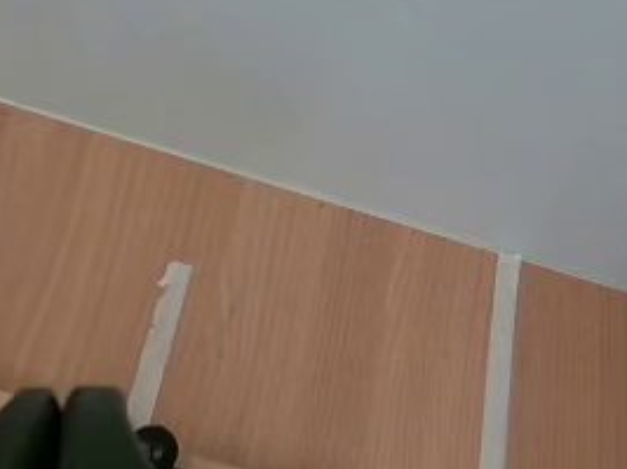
Q: What's the length of the vector from the spot at 503,109 to the spot at 517,413? (in inches) Roughly is fine.
A: 6 inches.
Q: How much distance separates the camera from the spot at 545,406? (in inches) Roughly is fine.
A: 18 inches.
Q: What depth does the camera see the spot at 236,5 at? (in inches) Roughly is fine.
A: 14 inches.
Q: nearer the camera? the spot at 503,109 or the spot at 517,413
A: The spot at 503,109.
Q: How far is the spot at 19,371 from where the picture was taken? (in inches) Roughly is fine.
A: 16 inches.
Q: If I'm looking through this camera, how far away is the spot at 149,8? (in inches) Roughly is fine.
A: 15 inches.
